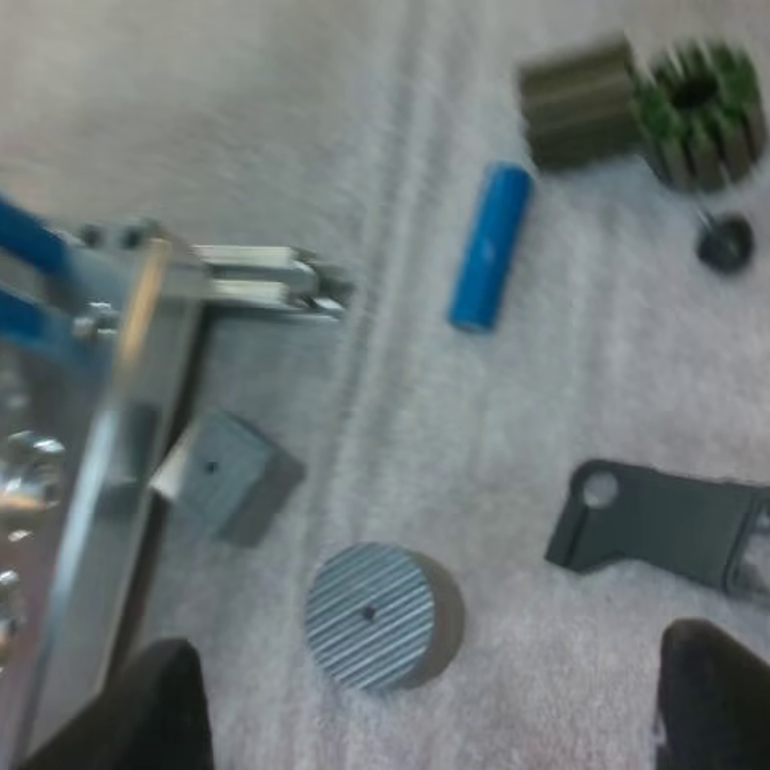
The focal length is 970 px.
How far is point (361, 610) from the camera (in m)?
0.335
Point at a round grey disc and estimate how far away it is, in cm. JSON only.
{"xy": [384, 605], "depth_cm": 33.2}
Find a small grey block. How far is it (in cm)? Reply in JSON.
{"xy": [241, 477], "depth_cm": 36.9}
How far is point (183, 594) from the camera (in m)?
0.401
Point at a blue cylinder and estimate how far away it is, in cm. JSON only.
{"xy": [507, 183], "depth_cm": 37.6}
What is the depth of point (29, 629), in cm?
35.7
